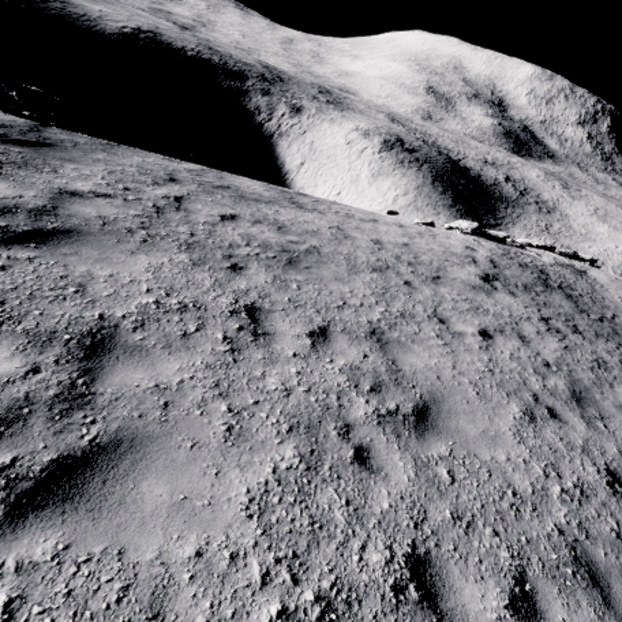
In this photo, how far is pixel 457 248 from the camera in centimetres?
1444

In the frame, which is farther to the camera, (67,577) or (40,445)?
(40,445)

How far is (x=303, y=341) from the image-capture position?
6.27m

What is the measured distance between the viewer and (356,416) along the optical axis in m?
5.20

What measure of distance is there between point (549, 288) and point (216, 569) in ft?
46.0

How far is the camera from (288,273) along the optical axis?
8.08 m

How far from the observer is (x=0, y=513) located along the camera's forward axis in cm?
305

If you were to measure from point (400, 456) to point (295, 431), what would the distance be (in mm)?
1266

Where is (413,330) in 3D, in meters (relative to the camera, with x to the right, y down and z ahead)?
(1.88, 0.38, 7.82)

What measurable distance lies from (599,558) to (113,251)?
7.39m

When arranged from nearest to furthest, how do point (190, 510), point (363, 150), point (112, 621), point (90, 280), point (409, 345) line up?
point (112, 621) → point (190, 510) → point (90, 280) → point (409, 345) → point (363, 150)

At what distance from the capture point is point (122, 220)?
7.64m

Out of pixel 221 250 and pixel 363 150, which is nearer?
pixel 221 250

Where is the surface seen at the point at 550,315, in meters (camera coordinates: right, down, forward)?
(6.47, 0.15, 11.46)

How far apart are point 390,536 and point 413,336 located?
426cm

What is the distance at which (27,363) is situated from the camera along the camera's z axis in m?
4.31

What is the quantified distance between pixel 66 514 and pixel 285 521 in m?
1.68

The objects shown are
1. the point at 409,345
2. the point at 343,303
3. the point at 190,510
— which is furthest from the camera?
the point at 343,303

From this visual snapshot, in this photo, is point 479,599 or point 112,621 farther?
point 479,599

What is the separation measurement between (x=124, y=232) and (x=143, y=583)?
5654mm

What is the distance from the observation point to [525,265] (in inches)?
618

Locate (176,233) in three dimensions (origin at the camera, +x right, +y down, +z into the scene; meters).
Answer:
(-2.31, -1.30, 7.91)

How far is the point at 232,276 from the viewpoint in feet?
23.8
